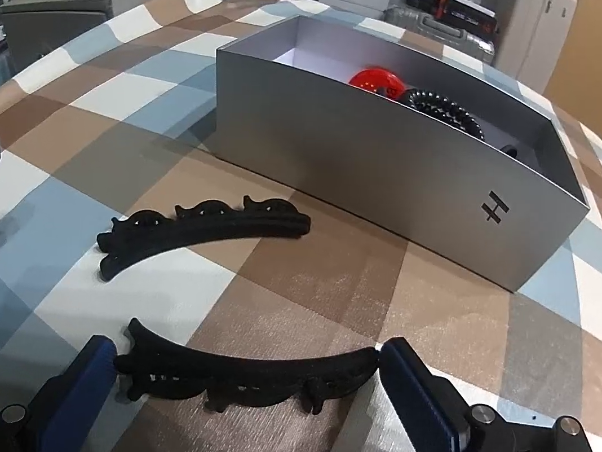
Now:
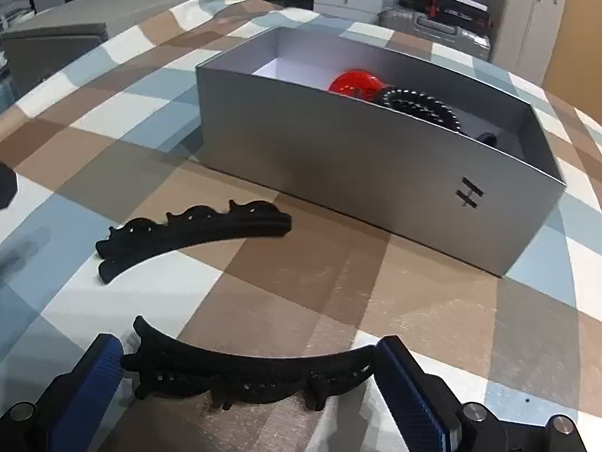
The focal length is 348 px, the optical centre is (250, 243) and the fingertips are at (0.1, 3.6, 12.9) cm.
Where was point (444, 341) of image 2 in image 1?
[459, 357]
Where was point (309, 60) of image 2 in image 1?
[328, 53]
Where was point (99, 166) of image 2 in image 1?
[100, 149]
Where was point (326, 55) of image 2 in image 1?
[346, 48]
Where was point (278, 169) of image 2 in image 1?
[295, 164]
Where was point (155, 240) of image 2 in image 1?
[162, 235]
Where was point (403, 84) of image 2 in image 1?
[425, 86]
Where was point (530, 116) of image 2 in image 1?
[550, 131]
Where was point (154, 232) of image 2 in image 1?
[161, 227]
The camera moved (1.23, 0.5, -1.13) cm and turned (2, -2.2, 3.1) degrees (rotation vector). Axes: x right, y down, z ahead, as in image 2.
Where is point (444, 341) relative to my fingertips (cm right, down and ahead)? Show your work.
Same point in image 1: (459, 357)
Lens distortion: too large to triangulate
Estimated depth ≈ 12.7 cm
Right of the camera ≈ 8.2 cm
Down from the camera ≈ 4.2 cm
Offset = (right, down, depth) − fingertips = (8.2, 4.2, 12.7) − (0.1, 3.6, 12.9) = (8.1, 0.6, -0.2) cm
Between the fingers? no
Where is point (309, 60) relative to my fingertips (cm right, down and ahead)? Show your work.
Same point in image 1: (328, 53)
Lens distortion: too large to triangulate
Estimated depth ≈ 21.5 cm
Right of the camera ≈ 4.1 cm
Down from the camera ≈ -12.6 cm
Offset = (right, down, depth) − fingertips = (4.1, -12.6, 21.5) − (0.1, 3.6, 12.9) = (4.0, -16.2, 8.6) cm
Between the fingers? no
